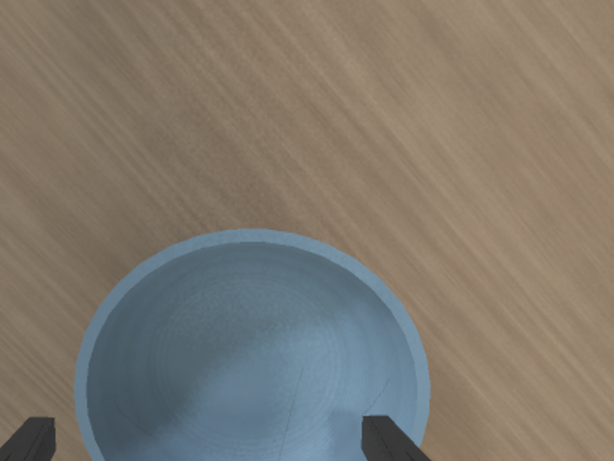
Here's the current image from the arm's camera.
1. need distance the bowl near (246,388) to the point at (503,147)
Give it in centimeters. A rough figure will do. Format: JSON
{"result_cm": 9}
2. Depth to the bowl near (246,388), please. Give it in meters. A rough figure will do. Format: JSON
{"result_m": 0.16}
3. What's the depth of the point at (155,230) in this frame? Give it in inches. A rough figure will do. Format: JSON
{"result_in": 6}
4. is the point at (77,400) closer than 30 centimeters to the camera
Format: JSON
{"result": true}
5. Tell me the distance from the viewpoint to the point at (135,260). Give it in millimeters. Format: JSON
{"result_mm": 155}
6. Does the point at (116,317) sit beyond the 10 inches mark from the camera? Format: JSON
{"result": false}
